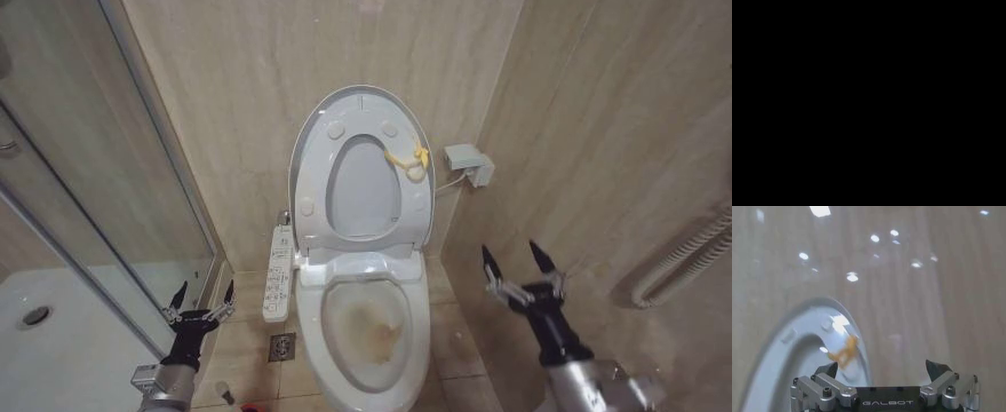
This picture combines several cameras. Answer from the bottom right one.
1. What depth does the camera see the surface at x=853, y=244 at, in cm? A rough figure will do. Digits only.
88
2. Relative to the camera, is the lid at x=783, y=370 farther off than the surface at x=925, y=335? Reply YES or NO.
NO.
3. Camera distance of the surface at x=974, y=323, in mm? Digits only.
465
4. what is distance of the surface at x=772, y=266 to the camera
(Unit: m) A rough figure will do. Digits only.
0.91
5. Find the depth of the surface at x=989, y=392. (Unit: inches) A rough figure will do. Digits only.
16
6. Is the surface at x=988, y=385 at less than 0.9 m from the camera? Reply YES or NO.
YES.
